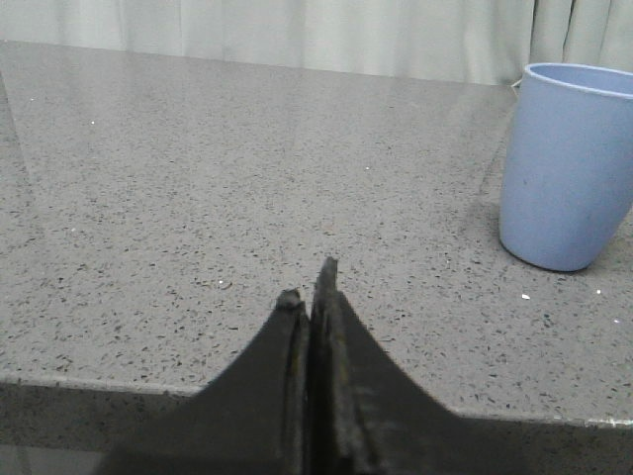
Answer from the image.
As for the point at (580, 79) and the point at (352, 421), the farther away is the point at (580, 79).
distance from the point at (580, 79) to the point at (275, 30) is roughly 53 cm
The distance from the camera to the point at (314, 239) is 29 cm.
The point at (191, 151) has a depth from the camera of 40 cm.
The distance from the camera to the point at (614, 296) is 27 cm.
The point at (275, 30) is at a depth of 73 cm.
The estimated distance from the point at (122, 354) to the point at (314, 239) is 13 cm.
The distance of the point at (191, 151) from the point at (352, 421) is about 36 cm.
